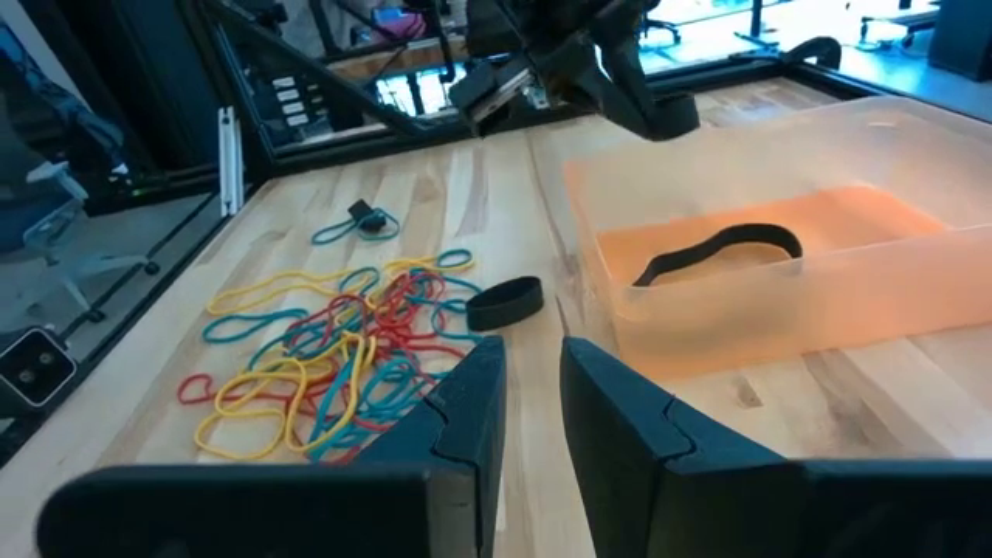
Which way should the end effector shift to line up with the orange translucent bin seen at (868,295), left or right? right
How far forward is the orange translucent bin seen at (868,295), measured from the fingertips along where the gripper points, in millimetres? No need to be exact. about 133 millimetres
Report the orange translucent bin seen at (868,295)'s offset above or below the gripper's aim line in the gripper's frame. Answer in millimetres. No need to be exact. down by 40 millimetres
